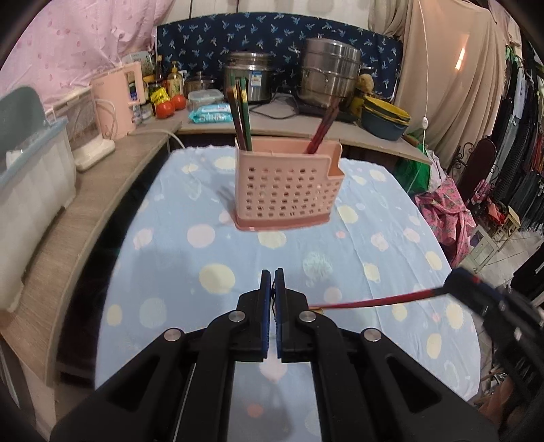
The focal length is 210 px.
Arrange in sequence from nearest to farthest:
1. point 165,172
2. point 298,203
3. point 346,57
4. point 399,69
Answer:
point 298,203 → point 165,172 → point 346,57 → point 399,69

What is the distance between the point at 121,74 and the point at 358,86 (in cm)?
103.1

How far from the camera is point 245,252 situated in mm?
335

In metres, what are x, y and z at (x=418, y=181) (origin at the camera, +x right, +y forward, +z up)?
(0.752, 0.875, 0.204)

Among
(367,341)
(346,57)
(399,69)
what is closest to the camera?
(367,341)

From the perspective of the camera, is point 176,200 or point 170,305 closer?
point 170,305

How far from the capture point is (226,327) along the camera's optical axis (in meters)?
0.070

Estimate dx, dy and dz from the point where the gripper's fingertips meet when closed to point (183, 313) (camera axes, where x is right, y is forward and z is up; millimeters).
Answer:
(-123, 119, -93)

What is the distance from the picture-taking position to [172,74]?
2.585 ft

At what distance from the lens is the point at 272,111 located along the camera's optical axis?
2.683 feet

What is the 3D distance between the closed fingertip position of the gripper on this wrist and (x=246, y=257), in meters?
0.203

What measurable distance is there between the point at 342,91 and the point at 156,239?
90.0 centimetres

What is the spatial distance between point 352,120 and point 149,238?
924 mm

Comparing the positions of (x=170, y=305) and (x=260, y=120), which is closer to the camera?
(x=170, y=305)

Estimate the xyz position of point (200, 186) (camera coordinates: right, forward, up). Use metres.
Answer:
(-0.157, 0.431, 0.073)

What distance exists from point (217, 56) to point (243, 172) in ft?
3.597

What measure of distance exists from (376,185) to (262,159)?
0.406m

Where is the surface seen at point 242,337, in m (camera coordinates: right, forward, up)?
(-0.011, 0.069, -0.044)

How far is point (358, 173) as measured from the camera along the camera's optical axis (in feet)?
1.859

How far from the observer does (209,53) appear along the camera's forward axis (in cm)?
87.5

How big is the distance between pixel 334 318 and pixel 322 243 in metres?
0.138

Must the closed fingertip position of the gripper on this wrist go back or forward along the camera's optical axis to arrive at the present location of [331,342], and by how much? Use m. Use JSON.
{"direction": "back", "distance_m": 0.069}

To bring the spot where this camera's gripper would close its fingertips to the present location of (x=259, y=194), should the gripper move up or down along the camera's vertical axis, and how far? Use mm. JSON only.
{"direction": "up", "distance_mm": 75}

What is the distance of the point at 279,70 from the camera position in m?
0.986

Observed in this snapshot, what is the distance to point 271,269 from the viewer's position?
319 millimetres

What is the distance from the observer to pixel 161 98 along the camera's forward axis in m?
0.777

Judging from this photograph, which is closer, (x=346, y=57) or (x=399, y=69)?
(x=346, y=57)
